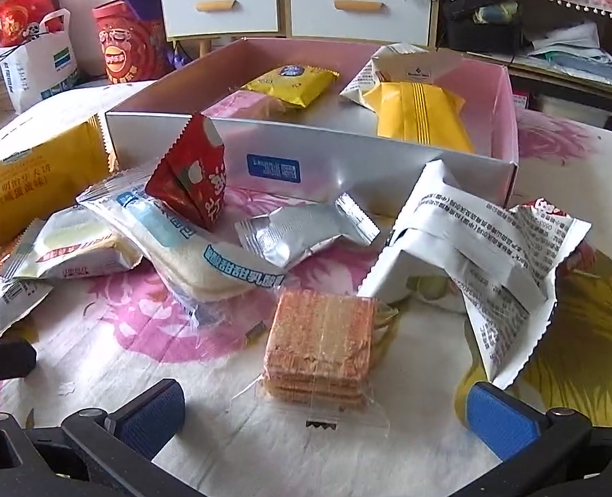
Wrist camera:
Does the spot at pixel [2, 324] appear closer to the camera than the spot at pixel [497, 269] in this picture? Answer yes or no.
No
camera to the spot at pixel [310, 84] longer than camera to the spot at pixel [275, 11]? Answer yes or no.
No
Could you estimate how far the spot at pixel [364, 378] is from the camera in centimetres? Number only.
13.5
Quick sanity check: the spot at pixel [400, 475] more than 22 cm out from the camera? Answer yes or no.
No
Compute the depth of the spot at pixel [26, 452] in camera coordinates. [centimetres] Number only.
6.3
